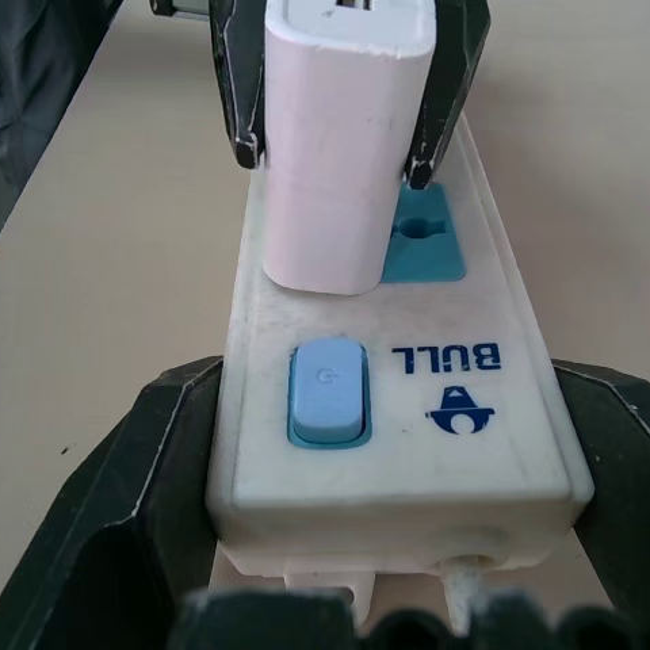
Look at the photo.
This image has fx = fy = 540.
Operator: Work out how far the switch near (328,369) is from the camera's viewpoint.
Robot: 8.3 centimeters.
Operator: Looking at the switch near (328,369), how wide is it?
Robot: 1.1 centimeters.
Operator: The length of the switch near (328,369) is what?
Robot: 1.7 centimeters.
